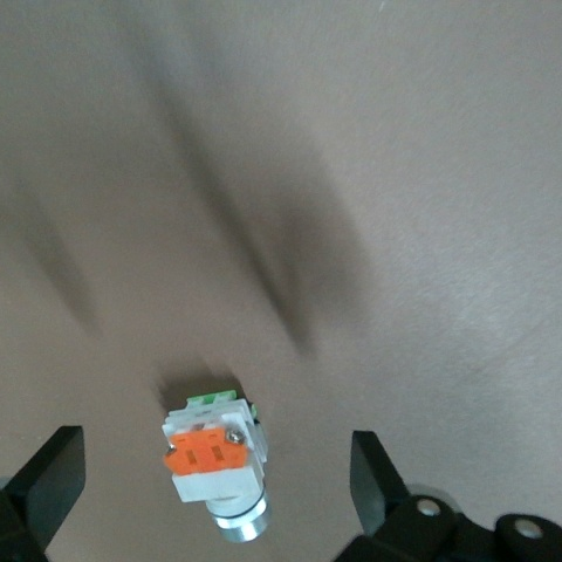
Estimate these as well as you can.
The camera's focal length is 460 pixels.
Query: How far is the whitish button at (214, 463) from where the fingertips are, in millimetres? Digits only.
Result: 26
